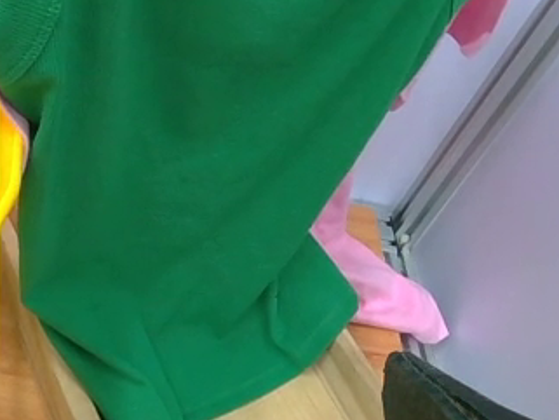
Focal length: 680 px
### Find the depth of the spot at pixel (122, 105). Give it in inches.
13.6 inches.

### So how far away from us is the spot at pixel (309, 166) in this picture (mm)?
466 millimeters.

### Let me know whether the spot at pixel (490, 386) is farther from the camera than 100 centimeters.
No.

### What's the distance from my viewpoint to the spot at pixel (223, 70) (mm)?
370 millimeters.

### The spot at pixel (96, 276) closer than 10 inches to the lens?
No.

